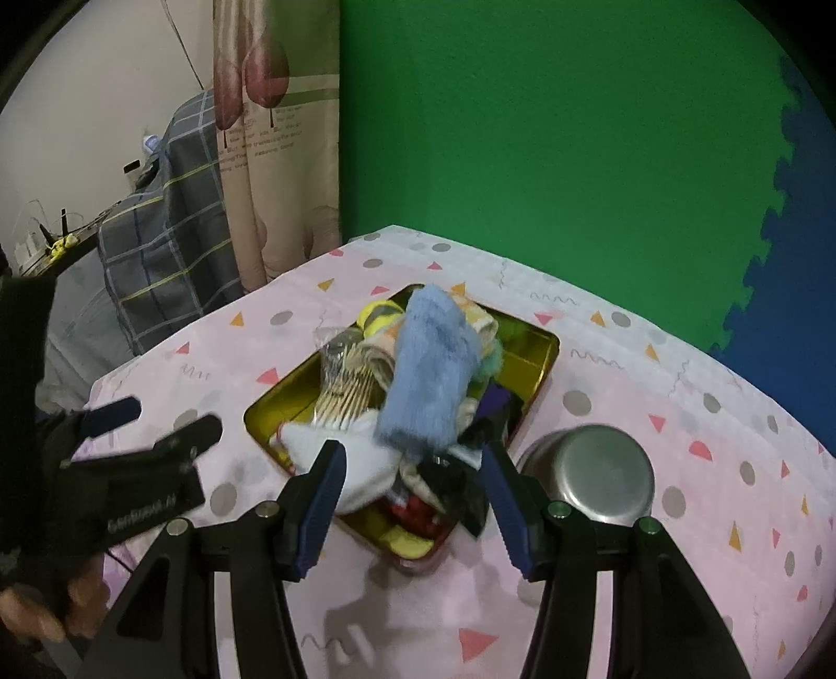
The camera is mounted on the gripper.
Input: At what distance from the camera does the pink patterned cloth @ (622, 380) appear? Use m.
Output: roughly 0.295 m
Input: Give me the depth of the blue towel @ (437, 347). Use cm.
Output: roughly 18.9 cm
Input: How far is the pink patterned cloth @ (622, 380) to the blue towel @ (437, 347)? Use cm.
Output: roughly 24.1 cm
